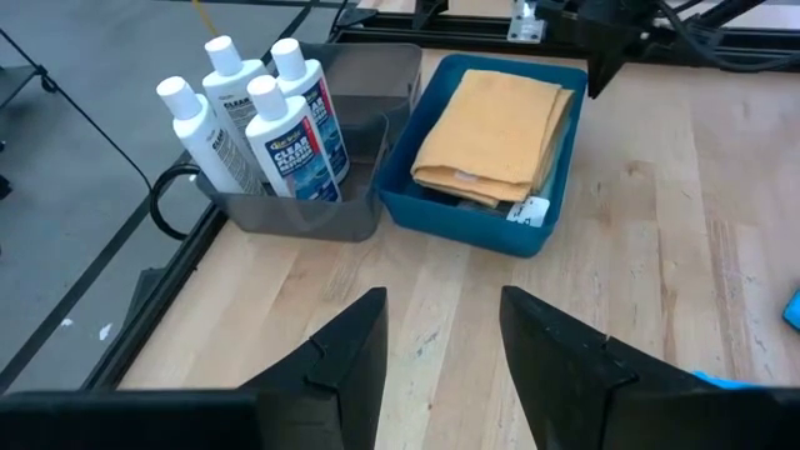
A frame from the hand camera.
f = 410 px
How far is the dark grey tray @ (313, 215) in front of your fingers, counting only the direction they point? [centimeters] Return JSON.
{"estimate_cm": 30.7}
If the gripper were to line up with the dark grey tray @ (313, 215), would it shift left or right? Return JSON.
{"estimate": "left"}
